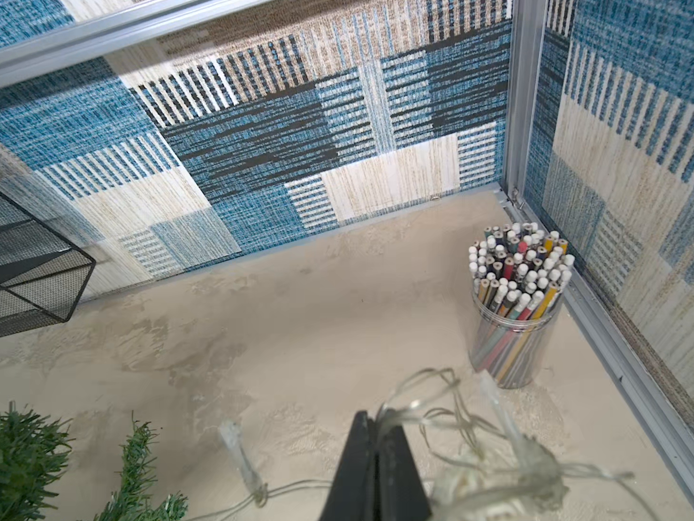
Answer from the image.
For point (306, 414) and point (29, 512), which is farther from the camera?
Point (306, 414)

Calculate the distance from point (653, 129) to point (534, 131). Give it in cm.
Around 24.9 cm

the camera and point (534, 131) less than 100 cm apart?
Yes

what depth is point (635, 84) at
Give it in cm.
Around 29.1 cm

What's the distance from my viewpoint to point (653, 129), in cm?
Around 28.2 cm

